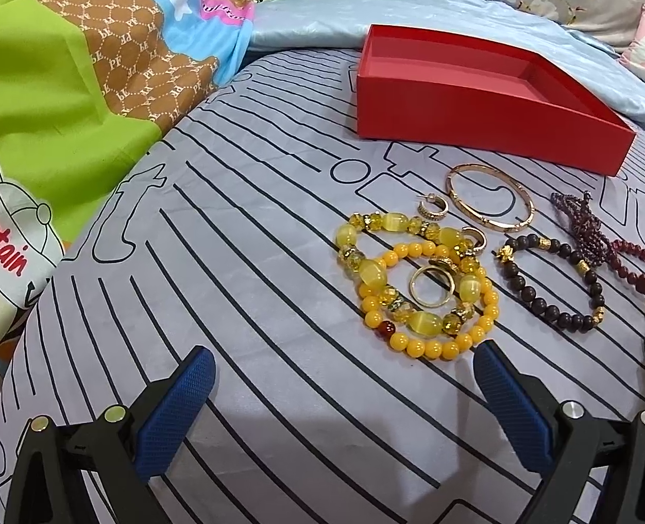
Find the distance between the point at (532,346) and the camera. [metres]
0.120
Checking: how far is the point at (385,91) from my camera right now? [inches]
7.4
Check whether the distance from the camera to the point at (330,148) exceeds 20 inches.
No.
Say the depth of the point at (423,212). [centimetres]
17.3
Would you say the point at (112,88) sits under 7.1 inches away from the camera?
No.
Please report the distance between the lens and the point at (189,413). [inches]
3.7
